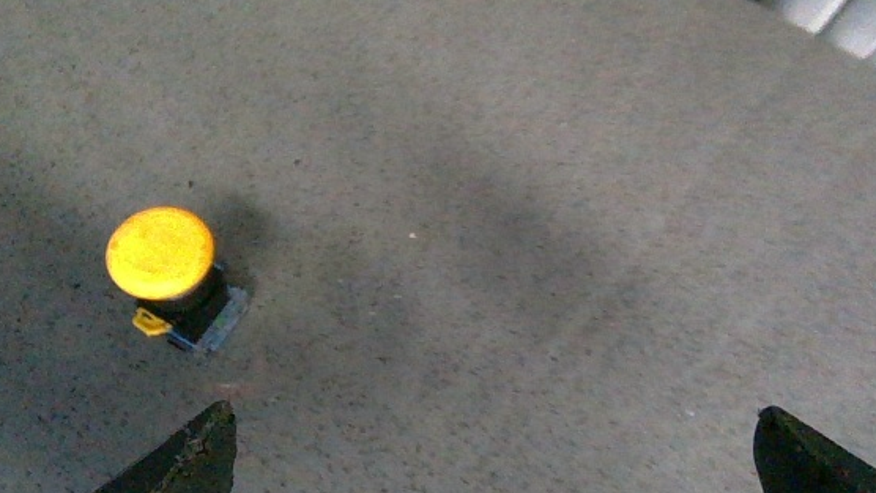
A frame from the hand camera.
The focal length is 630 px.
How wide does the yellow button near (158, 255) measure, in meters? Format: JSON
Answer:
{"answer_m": 0.035}
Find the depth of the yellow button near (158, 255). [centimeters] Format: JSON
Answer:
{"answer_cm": 21.3}
